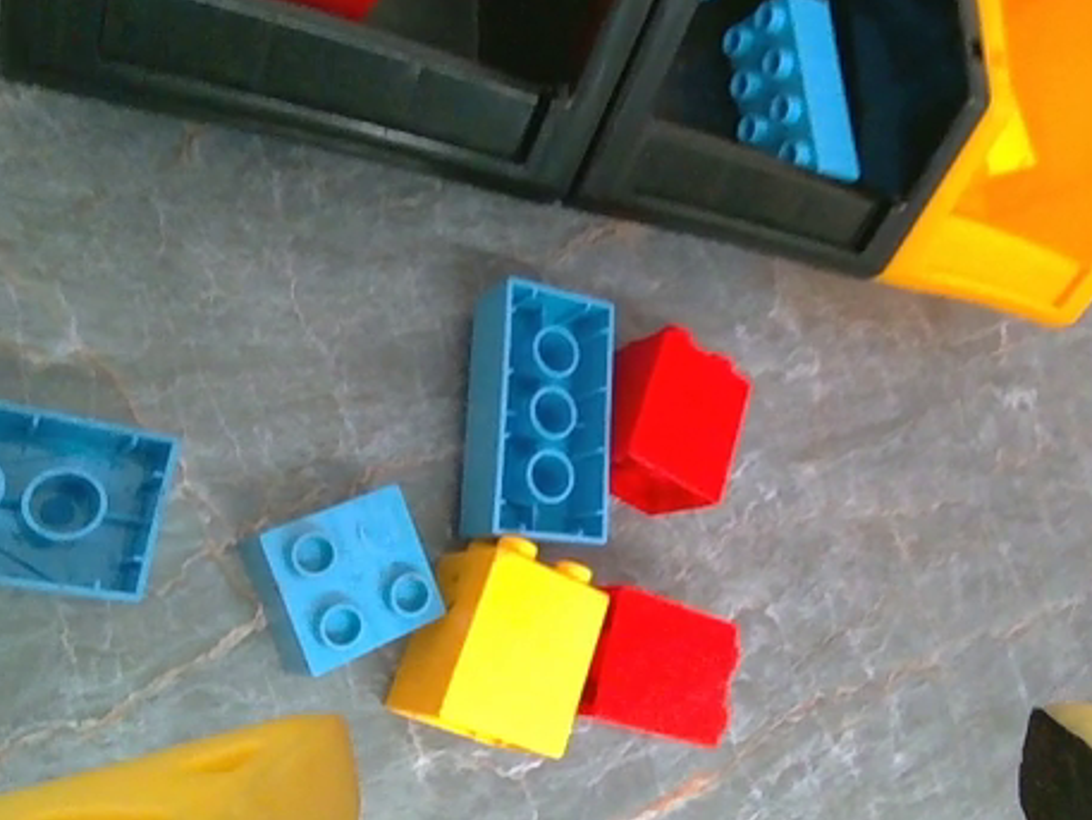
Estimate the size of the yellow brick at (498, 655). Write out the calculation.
True span ≈ 4.4 cm
Edges: (471, 738), (535, 547)
Span in pixels = sqrt((535 - 471)^2 + (738 - 547)^2) = 201 px
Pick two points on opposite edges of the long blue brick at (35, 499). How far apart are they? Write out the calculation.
True span ≈ 3.2 cm
Edges: (22, 586), (49, 411)
Span in pixels = sqrt((49 - 22)^2 + (586 - 411)^2) = 177 px
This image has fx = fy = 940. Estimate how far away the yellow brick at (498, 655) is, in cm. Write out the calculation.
Depth = focal length * true span / span in pixels = 940 * 4.4 / 201 = 20.6 cm
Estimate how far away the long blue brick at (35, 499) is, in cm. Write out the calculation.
Depth = focal length * true span / span in pixels = 940 * 3.2 / 177 = 17.0 cm
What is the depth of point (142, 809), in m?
0.07
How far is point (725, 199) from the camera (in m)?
0.27
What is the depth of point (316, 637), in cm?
19.2
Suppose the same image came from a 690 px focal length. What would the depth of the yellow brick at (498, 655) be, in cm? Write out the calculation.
Depth = focal length * true span / span in pixels = 690 * 4.4 / 201 = 15.1 cm
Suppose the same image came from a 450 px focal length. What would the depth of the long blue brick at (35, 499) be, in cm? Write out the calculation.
Depth = focal length * true span / span in pixels = 450 * 3.2 / 177 = 8.1 cm
